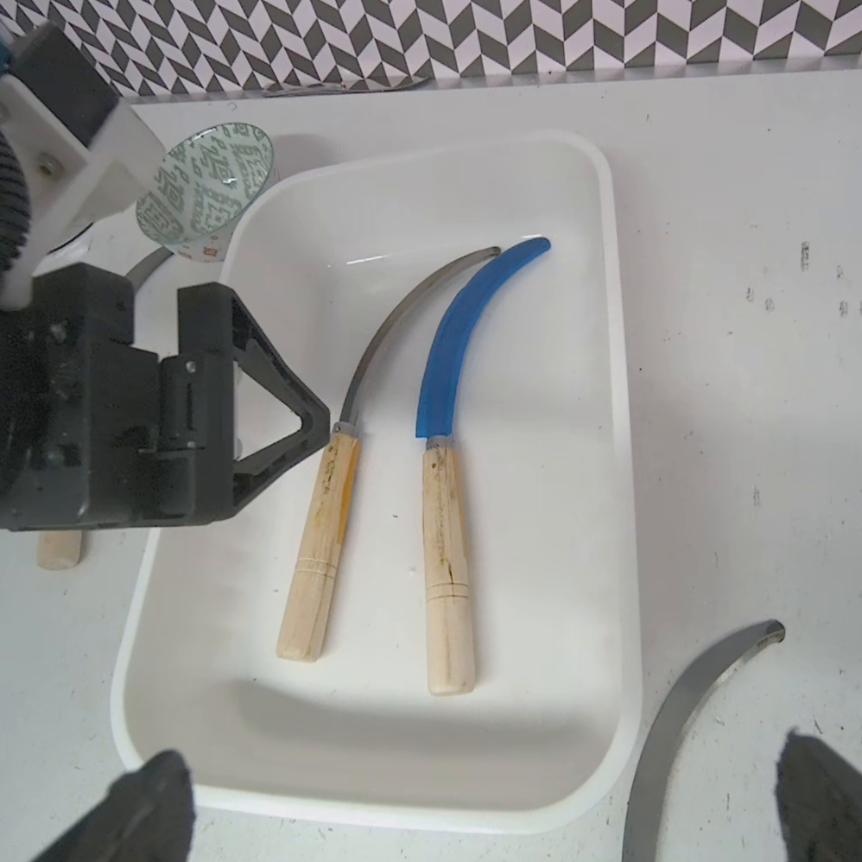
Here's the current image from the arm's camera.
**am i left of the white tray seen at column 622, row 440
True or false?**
true

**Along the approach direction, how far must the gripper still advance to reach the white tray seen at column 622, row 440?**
7.1 in

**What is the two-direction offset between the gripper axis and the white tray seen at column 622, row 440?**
right 3.3 in, down 1.3 in

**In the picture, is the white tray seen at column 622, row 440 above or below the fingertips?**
above

